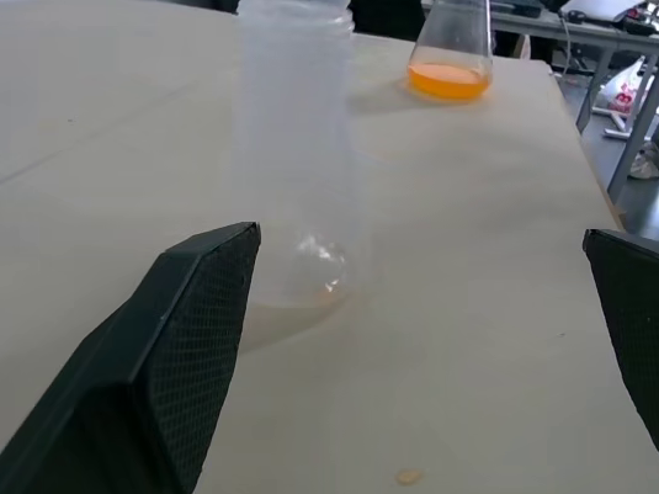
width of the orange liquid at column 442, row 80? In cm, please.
3.2 cm
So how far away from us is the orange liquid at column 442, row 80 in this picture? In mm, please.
490 mm
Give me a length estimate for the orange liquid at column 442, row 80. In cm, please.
8.1 cm
